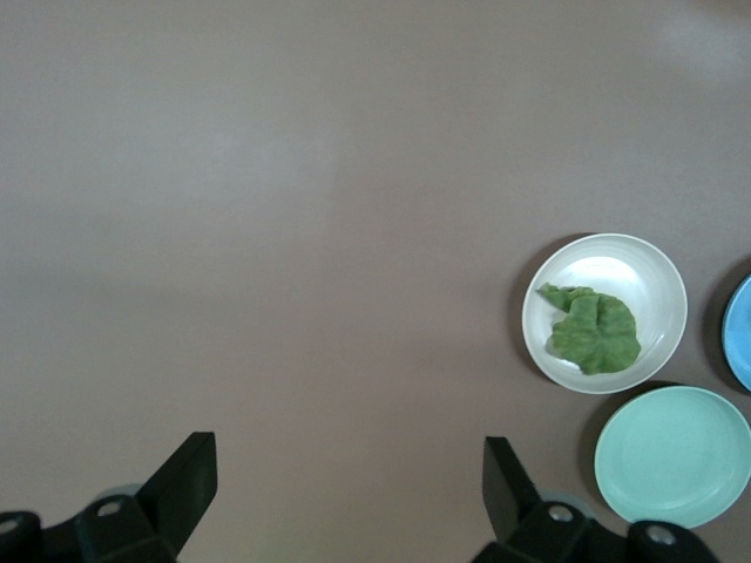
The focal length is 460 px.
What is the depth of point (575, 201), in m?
0.549
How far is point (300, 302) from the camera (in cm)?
57.7
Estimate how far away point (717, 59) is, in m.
0.521
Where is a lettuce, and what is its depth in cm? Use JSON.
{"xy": [596, 331], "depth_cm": 54.9}
